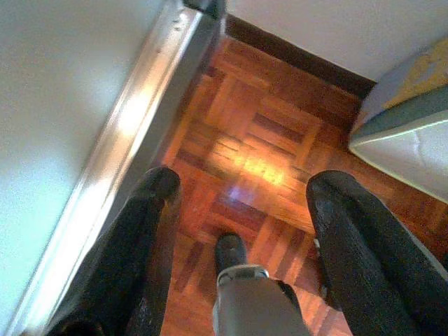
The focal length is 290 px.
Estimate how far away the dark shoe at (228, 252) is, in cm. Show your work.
Actual size ≈ 6.8 cm
Edge pixels: (215, 254), (246, 251)
Size in the image = √((246 - 215)² + (254 - 251)²) = 31 px
Distance = focal length × actual size / size in the image = 290 × 6.8 / 31 = 63.6 cm
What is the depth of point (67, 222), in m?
0.555
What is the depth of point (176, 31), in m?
0.561
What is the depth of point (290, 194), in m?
0.673
